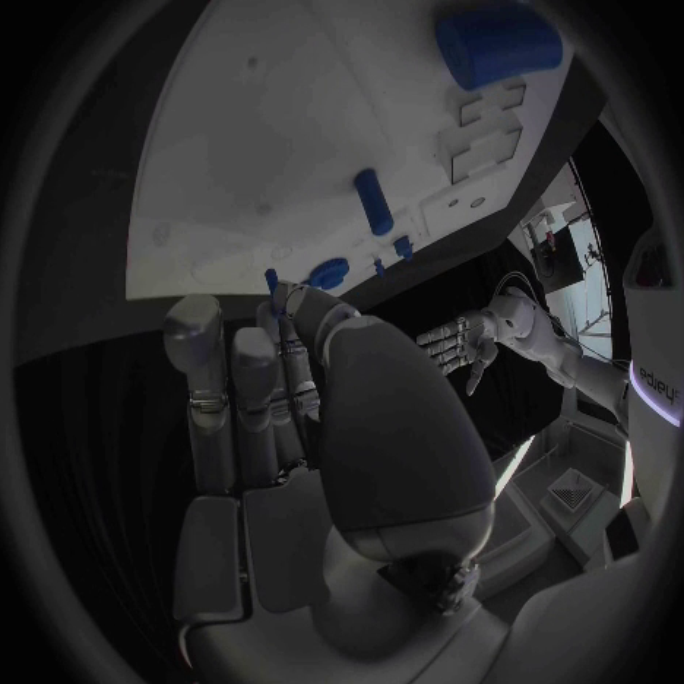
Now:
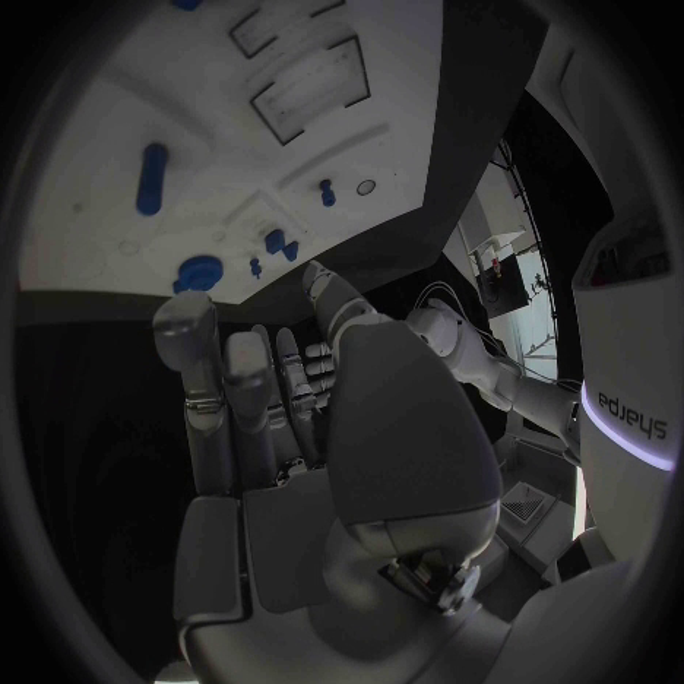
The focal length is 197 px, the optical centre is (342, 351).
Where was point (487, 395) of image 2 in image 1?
[554, 373]
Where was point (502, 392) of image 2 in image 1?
[566, 370]
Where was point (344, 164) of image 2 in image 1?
[471, 189]
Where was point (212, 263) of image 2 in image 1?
[343, 264]
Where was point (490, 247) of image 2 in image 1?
[543, 219]
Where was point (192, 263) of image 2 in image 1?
[327, 265]
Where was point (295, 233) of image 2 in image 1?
[415, 236]
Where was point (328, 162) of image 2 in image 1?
[462, 188]
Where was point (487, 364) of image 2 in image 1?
[555, 345]
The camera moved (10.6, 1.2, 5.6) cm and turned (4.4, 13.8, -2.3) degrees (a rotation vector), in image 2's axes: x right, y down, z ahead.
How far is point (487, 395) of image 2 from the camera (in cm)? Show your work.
Same point in image 1: (554, 373)
Lens distortion: too large to triangulate
Depth ≈ 45.1 cm
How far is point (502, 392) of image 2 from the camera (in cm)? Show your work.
Same point in image 1: (566, 370)
Lens distortion: too large to triangulate
Depth ≈ 42.5 cm
